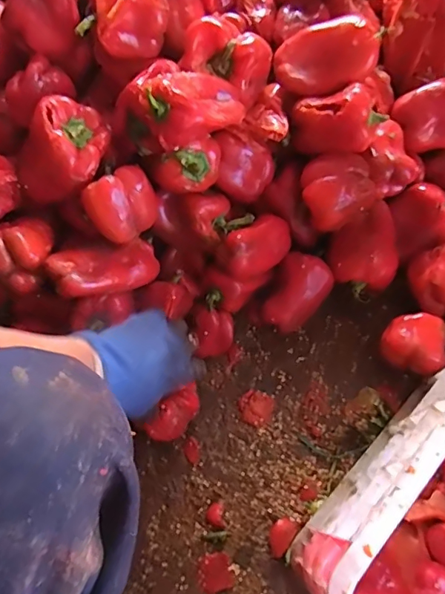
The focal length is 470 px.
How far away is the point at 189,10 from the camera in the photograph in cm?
61.8

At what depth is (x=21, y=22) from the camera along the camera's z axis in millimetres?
570

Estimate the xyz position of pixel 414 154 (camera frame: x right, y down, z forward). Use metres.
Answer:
(0.282, -0.208, 0.693)

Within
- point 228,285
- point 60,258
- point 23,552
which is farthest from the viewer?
point 228,285

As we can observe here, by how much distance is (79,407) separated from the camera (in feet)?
0.779

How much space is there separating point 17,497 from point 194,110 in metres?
0.413

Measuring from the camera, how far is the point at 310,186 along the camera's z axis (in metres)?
0.599

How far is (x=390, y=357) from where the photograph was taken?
2.021ft

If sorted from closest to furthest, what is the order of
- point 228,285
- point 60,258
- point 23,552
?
point 23,552
point 60,258
point 228,285

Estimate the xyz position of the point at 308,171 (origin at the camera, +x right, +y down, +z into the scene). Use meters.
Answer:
(0.110, -0.161, 0.607)

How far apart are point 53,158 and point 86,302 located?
173mm

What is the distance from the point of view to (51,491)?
0.215m

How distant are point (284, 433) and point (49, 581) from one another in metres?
0.441

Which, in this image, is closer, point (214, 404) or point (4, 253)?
point (4, 253)

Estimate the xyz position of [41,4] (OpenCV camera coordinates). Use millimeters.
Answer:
(-215, -347, 561)

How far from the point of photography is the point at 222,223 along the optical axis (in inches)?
24.61

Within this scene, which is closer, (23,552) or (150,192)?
(23,552)

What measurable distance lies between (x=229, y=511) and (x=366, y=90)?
1.827ft

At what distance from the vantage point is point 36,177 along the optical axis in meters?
0.575

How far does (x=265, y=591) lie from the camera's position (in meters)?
0.566

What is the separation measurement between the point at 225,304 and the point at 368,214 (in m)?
0.232

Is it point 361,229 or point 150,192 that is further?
point 361,229

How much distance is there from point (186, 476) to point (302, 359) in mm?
222
